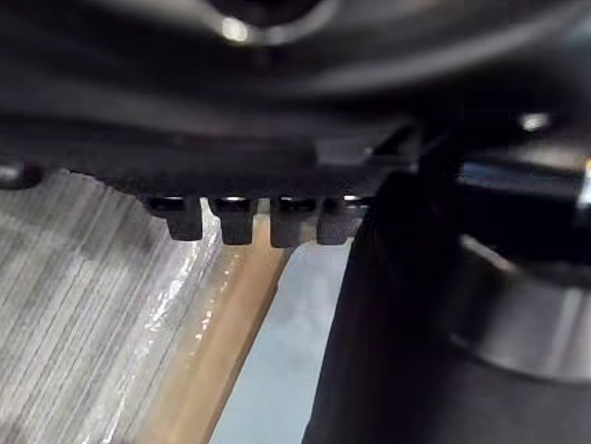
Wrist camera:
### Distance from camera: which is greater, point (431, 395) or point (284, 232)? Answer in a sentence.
Point (284, 232) is further.

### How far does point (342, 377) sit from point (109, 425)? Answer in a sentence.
That's roughly 26.4 inches.

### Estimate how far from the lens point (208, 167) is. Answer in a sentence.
The camera is 2.7 inches from point (208, 167).

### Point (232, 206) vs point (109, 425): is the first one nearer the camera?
Yes.

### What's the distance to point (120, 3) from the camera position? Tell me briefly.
Somewhere near 1.8 inches.

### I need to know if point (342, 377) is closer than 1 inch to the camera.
No.

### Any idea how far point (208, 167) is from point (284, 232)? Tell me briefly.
Somewhere around 3.6 inches.

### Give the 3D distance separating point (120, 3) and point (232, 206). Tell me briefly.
Roughly 3.5 inches.

